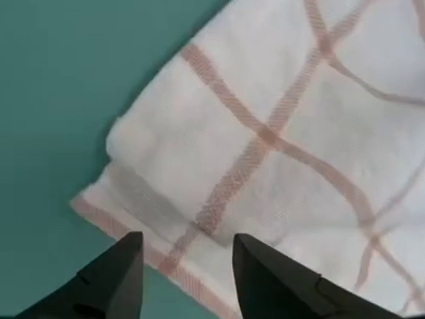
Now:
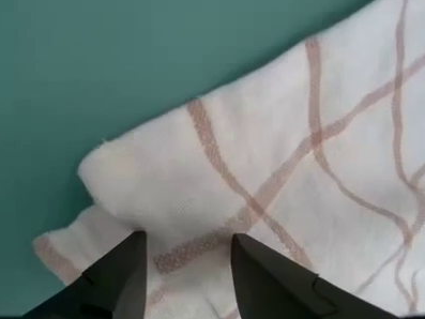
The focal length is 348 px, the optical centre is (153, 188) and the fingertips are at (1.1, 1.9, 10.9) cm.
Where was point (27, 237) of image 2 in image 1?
[64, 198]
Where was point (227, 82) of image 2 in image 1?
[214, 14]
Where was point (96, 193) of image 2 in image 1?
[117, 155]
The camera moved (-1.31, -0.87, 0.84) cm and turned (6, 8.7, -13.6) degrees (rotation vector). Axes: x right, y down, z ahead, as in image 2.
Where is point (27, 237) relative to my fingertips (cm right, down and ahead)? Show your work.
Match in image 1: (64, 198)
Lens distortion: small
Corrected for the turn = (64, 198) rotated by (-6, -8.7, 13.6) degrees = (0, 207)
Parallax in y = 207 - 237 = -30 px
Pixels from centre = 207 - 188 = 19 px
Depth = (focal length * move down - pixels from centre * move ahead) / parallax = (348 * (-0.87) - 19 * 0.84) / (-30) = (-302.76 - 15.96) / (-30) = -318.72 / (-30) = 10.6 cm
Right of the camera = (x - centre x) * depth / focal length = (27 - 153) * 10.6 / 348 = -3.8 cm
Down from the camera = (y - centre y) * depth / focal length = (237 - 188) * 10.6 / 348 = 1.5 cm
Offset = (right, down, depth) - fingertips = (-3.8, 1.5, 10.6) - (1.1, 1.9, 10.9) = (-4.9, -0.4, -0.3) cm
Between the fingers? maybe
